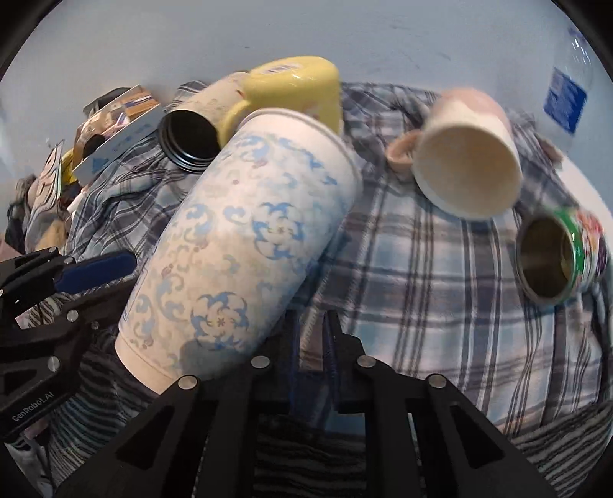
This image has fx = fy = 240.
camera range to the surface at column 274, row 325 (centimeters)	10.4
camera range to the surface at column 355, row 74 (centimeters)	29.9
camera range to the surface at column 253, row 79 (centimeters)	14.5
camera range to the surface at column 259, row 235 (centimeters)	9.0
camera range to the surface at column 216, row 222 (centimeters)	8.6
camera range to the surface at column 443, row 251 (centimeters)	14.4
